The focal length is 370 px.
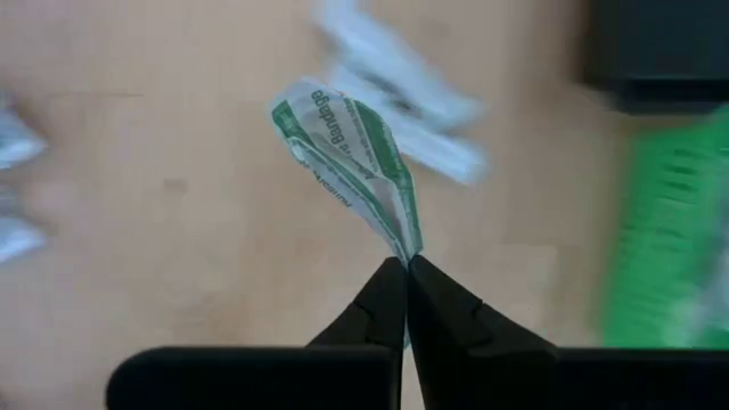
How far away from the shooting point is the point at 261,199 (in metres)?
0.19

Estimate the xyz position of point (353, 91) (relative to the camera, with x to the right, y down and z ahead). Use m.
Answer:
(-0.007, -0.055, 0.175)

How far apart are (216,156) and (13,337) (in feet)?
0.54

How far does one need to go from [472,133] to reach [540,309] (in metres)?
0.11

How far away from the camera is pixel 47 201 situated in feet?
0.62

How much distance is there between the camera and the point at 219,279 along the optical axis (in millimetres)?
205

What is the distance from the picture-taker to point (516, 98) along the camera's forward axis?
0.18 meters

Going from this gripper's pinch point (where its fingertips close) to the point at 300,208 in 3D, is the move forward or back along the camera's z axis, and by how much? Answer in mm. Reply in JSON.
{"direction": "forward", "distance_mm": 86}

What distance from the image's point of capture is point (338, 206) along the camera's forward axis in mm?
196

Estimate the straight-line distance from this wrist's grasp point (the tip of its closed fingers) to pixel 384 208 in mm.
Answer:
19

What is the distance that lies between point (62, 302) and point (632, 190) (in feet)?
1.05

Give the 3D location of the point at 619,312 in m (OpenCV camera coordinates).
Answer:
(0.141, 0.060, 0.205)

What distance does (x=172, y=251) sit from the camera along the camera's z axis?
200mm

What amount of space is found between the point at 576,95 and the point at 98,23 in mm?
232

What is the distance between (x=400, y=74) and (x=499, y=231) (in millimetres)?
100

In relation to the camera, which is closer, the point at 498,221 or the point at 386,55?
the point at 386,55

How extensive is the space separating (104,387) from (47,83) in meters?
0.18

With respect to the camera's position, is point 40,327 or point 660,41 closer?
point 660,41

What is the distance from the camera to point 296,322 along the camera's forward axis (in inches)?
8.43

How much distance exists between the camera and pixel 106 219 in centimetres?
19.4

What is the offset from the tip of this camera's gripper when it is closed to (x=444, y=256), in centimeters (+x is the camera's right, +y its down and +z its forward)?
(3.2, 1.0, 9.7)

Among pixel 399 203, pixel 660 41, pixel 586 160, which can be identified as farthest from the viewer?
pixel 586 160

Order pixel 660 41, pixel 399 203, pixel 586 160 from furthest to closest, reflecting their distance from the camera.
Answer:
pixel 586 160, pixel 660 41, pixel 399 203

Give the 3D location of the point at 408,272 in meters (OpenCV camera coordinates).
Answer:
(0.010, 0.016, 0.091)

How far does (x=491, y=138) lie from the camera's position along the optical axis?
189 millimetres

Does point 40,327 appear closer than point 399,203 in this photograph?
No

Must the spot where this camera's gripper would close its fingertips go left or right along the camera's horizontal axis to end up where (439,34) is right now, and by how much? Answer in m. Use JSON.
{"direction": "right", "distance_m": 0.023}
